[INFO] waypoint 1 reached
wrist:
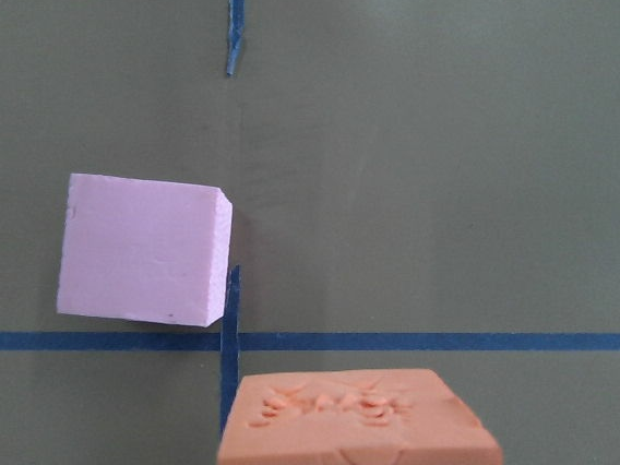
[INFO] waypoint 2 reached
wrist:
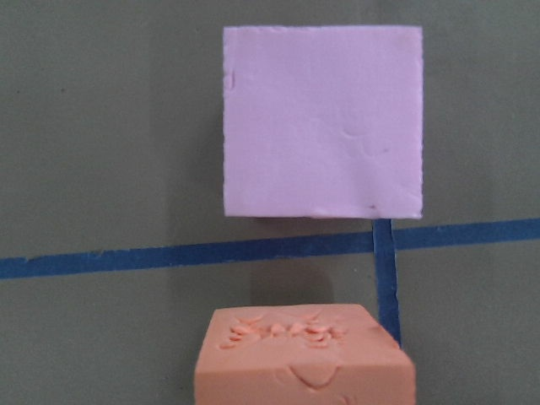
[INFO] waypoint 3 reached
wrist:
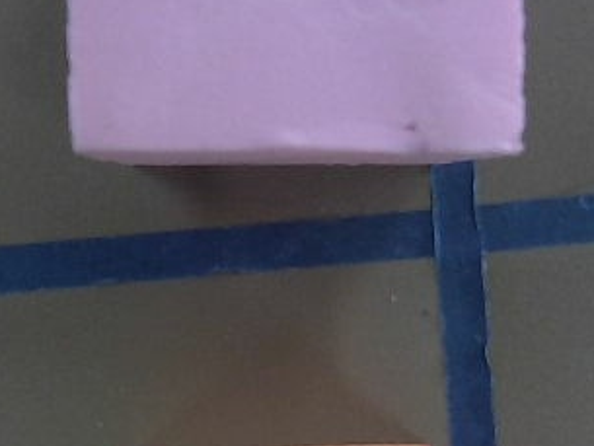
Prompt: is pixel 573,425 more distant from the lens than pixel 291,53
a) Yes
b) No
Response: a)

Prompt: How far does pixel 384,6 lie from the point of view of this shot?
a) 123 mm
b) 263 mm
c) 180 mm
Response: a)

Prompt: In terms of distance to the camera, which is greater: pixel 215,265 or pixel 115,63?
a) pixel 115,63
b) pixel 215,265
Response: b)

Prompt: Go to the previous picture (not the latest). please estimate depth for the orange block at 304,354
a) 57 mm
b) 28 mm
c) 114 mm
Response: c)

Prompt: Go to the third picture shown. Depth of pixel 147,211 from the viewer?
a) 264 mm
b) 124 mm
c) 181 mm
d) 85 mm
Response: c)

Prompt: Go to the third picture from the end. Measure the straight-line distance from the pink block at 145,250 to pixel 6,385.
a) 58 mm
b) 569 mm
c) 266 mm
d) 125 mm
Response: d)

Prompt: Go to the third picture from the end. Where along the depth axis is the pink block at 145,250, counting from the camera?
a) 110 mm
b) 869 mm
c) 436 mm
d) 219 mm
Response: d)

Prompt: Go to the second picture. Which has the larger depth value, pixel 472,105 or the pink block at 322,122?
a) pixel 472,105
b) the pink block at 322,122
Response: a)

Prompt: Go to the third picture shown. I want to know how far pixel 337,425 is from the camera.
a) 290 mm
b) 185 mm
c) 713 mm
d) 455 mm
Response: b)

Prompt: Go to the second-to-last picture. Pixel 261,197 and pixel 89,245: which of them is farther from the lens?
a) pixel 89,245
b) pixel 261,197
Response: a)

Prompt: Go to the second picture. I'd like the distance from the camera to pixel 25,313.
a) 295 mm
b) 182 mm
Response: b)

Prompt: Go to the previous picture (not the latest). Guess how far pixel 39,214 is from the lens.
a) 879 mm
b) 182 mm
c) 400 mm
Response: b)

